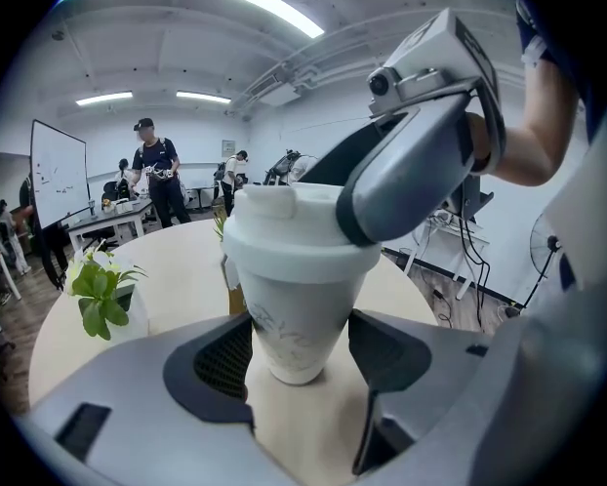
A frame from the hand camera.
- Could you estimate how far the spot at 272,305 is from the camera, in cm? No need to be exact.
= 6
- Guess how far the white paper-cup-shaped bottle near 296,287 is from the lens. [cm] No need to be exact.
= 5
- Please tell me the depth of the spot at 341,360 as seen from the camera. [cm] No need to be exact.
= 16
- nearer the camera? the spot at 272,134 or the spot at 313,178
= spot at 313,178
